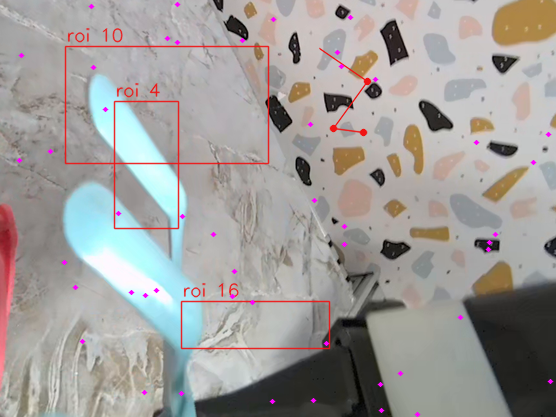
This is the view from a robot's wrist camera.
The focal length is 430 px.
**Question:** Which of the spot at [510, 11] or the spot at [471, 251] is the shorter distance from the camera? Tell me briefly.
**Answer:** Closer: the spot at [510, 11]

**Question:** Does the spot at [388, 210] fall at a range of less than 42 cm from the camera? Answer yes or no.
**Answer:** No.

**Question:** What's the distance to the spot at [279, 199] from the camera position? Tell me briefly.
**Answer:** Maybe 63.3 cm.

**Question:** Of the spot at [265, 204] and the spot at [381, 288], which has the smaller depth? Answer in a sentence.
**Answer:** It's the spot at [265, 204].

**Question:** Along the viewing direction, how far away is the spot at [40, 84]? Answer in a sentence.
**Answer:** The spot at [40, 84] sits about 36.7 cm away.

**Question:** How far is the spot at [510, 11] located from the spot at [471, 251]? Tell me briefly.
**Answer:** roughly 30.1 cm

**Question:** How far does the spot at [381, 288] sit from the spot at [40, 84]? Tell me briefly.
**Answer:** Just about 62.1 cm.

